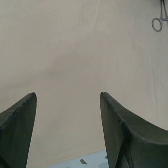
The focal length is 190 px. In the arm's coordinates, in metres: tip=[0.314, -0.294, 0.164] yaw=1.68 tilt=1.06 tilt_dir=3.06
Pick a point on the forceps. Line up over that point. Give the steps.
Forceps: pixel (164, 18)
Where the gripper would land: (40, 97)
Error right in the picture: about 0.247 m
Error up in the picture: about 0.160 m
Picture right, in the arm's axes = (cos(yaw), sin(yaw)) = (cos(1.68), sin(1.68)) = (-0.109, 0.994)
Picture up, in the arm's axes = (-sin(yaw), cos(yaw)) = (-0.994, -0.109)
Move = error right * picture right + error up * picture up = 0.247 * (-0.109, 0.994) + 0.160 * (-0.994, -0.109) = (-0.186, 0.228) m
Target = tip + move = (0.314, -0.294) + (-0.186, 0.228) = (0.128, -0.066) m
Length of the move = sqrt((-0.186)^2 + 0.228^2) = 0.294 m
Already lined up (within 0.02 m)? 0.294 >= 0.02, so no
